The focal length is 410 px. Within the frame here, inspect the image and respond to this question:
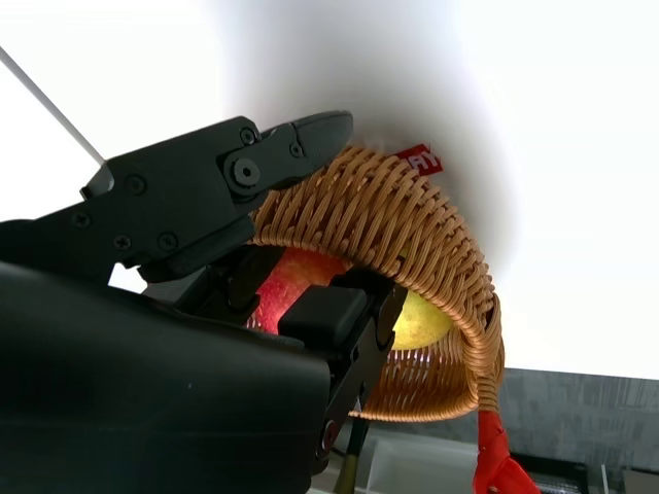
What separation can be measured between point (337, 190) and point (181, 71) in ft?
0.432

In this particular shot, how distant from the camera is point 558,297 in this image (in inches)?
11.07

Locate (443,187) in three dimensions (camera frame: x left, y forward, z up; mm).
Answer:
(-62, 229, 35)

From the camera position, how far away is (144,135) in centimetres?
25.4

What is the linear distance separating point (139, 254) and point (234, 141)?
0.030m

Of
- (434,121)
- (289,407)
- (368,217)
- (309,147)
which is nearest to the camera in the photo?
(289,407)

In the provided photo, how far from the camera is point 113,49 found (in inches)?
8.37

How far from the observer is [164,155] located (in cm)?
7.6

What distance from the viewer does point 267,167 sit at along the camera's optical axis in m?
0.090

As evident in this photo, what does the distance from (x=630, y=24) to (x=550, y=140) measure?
2.13 inches

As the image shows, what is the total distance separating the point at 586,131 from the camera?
0.605ft

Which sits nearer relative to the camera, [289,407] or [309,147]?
[289,407]

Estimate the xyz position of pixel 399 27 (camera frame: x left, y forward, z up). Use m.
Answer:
(-0.028, 0.169, 0.094)

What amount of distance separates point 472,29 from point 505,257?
5.79 inches

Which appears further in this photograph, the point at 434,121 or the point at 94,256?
the point at 434,121

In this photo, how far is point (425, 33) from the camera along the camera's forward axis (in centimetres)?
16.8

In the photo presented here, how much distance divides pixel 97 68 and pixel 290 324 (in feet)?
0.673

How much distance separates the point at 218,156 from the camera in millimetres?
84

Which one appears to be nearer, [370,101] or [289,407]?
[289,407]

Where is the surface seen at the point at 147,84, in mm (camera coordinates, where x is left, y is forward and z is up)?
(103, 224, 92)

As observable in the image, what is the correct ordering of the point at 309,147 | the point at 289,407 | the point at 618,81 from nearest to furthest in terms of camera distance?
the point at 289,407, the point at 309,147, the point at 618,81

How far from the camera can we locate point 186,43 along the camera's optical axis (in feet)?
0.654

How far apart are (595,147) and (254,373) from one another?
19.4 centimetres
